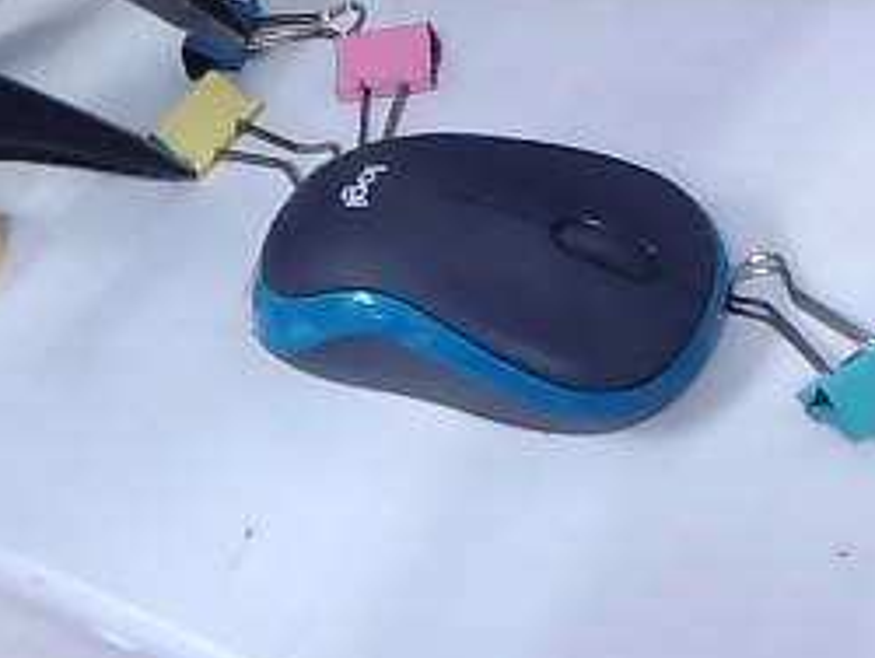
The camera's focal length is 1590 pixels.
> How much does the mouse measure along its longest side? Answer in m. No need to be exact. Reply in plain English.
Somewhere around 0.09 m.
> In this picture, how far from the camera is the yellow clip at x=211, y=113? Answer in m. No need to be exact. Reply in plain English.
I'd say 0.41 m.
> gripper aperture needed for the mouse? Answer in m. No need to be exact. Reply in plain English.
0.06 m or so.
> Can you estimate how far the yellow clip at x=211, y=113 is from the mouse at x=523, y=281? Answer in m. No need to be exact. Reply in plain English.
Somewhere around 0.14 m.
